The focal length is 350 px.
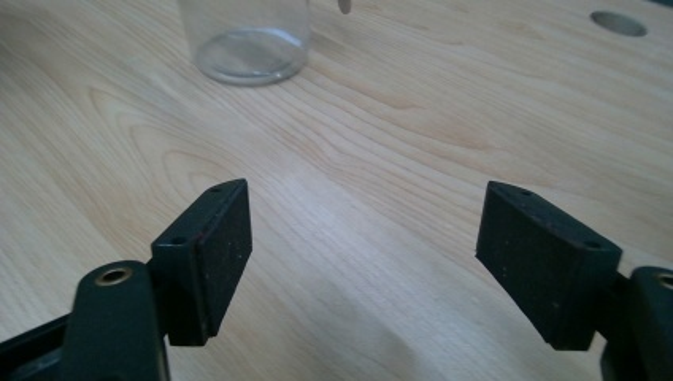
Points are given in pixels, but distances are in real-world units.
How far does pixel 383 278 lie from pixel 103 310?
106 millimetres

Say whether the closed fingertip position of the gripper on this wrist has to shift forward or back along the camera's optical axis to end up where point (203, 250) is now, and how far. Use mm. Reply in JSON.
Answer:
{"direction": "back", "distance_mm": 45}

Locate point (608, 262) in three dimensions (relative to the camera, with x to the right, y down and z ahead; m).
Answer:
(0.052, 0.014, 0.065)

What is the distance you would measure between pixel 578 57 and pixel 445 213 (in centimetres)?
21.1

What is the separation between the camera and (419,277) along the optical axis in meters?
0.145

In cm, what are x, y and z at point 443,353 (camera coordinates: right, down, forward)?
(4.0, 6.0, 12.6)

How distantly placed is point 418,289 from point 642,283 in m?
0.086

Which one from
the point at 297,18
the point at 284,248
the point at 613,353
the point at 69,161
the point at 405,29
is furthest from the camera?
the point at 405,29

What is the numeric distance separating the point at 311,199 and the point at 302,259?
1.27 inches

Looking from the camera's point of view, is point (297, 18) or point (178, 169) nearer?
point (178, 169)

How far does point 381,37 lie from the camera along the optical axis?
0.269m

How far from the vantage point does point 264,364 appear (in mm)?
119

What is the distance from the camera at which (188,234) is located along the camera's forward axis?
0.069 m

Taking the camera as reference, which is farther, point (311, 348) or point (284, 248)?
point (284, 248)

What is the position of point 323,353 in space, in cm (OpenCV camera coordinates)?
(-0.5, 5.8, 12.3)

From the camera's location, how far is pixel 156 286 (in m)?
0.066

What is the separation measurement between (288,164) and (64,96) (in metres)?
0.141

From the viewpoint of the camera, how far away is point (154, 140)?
0.182 m

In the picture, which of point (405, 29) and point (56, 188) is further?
point (405, 29)

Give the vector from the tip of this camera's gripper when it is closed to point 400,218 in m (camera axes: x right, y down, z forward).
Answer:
(0.022, 0.007, 0.050)

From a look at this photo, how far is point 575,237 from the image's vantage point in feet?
0.227

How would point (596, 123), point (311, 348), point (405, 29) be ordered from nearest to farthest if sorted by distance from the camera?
point (311, 348) < point (596, 123) < point (405, 29)

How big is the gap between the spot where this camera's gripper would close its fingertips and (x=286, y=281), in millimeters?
49

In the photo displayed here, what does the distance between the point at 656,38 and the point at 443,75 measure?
221mm

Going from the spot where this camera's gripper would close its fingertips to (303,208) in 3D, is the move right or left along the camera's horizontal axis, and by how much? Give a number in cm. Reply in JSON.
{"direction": "left", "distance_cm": 2.4}

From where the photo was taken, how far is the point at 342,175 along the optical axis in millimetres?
177

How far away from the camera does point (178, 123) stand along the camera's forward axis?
0.628 feet
